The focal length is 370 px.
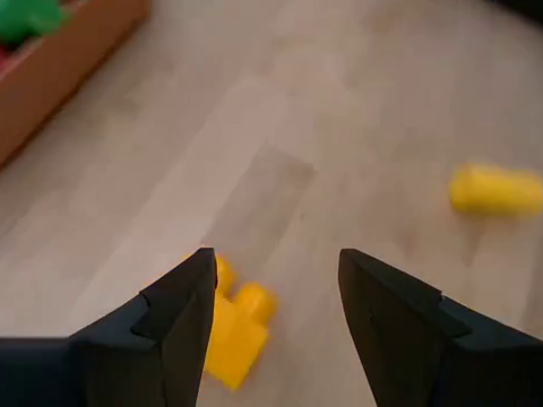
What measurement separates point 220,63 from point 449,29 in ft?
0.78

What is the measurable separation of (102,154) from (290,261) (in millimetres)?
152

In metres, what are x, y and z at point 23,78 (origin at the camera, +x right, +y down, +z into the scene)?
(-0.141, -0.071, 0.197)

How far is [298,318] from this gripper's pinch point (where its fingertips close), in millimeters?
147

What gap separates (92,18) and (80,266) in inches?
6.19

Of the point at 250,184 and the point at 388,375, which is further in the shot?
the point at 250,184

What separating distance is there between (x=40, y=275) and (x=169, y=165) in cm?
10.9

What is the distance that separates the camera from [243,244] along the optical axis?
0.25 m

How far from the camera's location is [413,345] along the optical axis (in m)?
0.07

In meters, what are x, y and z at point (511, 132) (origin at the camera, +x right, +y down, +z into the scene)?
(0.216, -0.064, 0.346)

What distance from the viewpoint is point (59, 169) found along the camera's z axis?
240 mm

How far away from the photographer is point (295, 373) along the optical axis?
0.763ft

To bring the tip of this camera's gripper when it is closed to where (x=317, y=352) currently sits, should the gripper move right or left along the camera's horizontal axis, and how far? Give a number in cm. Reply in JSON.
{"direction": "right", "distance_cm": 2.8}

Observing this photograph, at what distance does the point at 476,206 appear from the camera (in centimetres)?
29.8

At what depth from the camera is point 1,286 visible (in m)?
0.21

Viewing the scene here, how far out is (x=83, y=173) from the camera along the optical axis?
24.3 cm

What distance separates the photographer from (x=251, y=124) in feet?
0.94

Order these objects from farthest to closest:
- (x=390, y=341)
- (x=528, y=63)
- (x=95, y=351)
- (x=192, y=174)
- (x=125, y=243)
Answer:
(x=528, y=63), (x=192, y=174), (x=125, y=243), (x=390, y=341), (x=95, y=351)

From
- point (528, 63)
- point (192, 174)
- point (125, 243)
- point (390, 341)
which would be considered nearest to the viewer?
point (390, 341)

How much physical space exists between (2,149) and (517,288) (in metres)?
0.38

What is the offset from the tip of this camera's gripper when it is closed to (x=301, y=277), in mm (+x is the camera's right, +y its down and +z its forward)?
(18, 31, 145)

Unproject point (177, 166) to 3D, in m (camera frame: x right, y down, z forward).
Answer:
(-0.069, -0.027, 0.261)

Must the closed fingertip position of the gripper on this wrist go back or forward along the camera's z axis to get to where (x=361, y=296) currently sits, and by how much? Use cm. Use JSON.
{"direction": "back", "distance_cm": 1.8}

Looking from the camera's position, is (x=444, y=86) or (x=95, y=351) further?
(x=444, y=86)

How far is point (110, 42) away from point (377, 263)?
25.9 centimetres

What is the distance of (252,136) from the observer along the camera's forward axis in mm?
283

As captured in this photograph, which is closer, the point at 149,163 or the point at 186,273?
the point at 186,273
